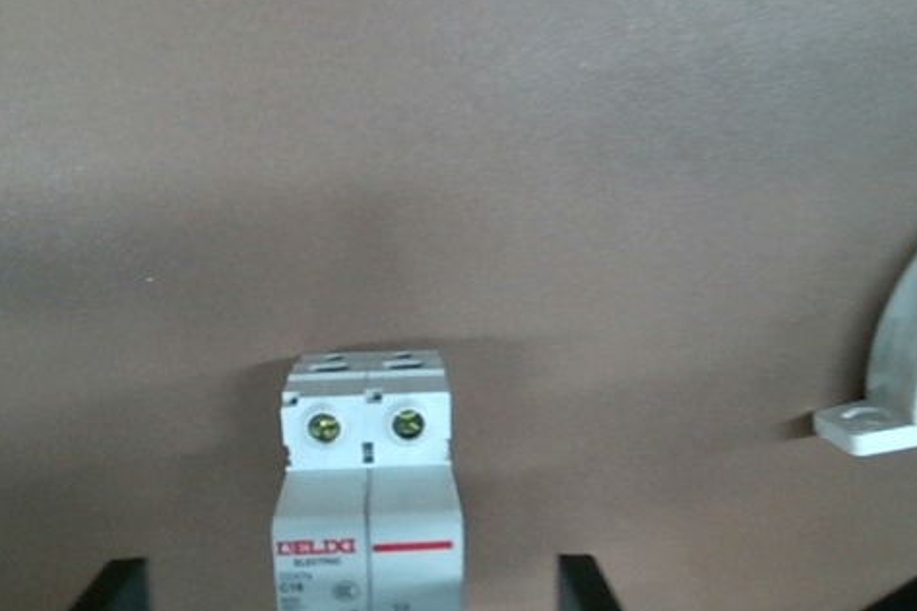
To face the breaker at (369, 561) head-on, the hand should translate 0.00 m right and 0.01 m up.
The estimated depth of the breaker at (369, 561) from the camera is 0.15 m.
